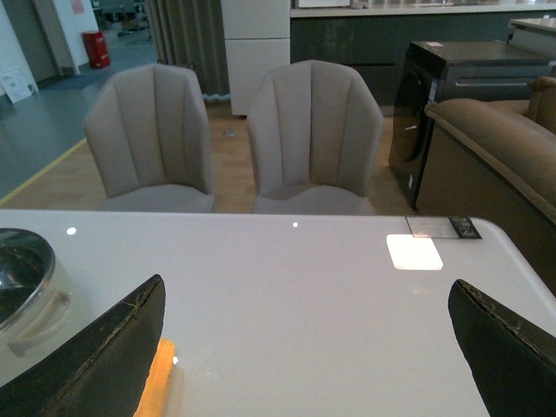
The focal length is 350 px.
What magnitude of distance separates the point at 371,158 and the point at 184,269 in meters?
0.79

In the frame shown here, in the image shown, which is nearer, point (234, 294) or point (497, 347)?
point (497, 347)

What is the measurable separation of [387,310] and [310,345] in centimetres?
13.9

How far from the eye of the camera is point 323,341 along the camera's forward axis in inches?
19.37

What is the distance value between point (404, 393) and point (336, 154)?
3.034 ft

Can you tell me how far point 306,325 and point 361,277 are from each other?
145mm

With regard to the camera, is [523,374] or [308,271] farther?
[308,271]

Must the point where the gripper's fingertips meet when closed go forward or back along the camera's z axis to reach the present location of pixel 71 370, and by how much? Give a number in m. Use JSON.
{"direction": "back", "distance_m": 0.036}

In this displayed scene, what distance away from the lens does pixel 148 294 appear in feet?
0.29

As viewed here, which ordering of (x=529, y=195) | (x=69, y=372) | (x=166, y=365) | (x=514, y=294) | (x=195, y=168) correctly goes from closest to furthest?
(x=69, y=372)
(x=166, y=365)
(x=514, y=294)
(x=529, y=195)
(x=195, y=168)

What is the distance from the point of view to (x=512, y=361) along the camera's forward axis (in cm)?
7.6

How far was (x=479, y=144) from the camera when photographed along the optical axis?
1253mm

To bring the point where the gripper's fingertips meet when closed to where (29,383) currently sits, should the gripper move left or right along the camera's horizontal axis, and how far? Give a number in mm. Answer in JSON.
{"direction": "left", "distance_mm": 52}

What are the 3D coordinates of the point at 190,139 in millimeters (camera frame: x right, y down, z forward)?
(-309, -258, 1218)

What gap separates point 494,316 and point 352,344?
0.44 metres

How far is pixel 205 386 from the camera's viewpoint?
1.404 feet

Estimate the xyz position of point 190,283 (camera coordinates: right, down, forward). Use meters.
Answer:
(-0.150, 0.122, 0.592)

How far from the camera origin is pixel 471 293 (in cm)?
9.1

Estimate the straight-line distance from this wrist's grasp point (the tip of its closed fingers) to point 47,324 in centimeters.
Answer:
38.4

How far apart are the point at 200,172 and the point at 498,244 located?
966 millimetres

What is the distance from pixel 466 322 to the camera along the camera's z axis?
0.301ft

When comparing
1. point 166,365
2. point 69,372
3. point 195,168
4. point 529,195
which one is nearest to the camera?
point 69,372

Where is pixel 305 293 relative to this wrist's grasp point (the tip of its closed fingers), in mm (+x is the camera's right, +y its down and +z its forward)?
(37, 111, 471)

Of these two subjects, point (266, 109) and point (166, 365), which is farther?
point (266, 109)

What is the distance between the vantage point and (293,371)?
1.484 ft

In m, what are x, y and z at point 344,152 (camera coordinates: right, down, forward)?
(0.234, -0.213, 1.225)

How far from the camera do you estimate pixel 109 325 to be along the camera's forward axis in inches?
3.01
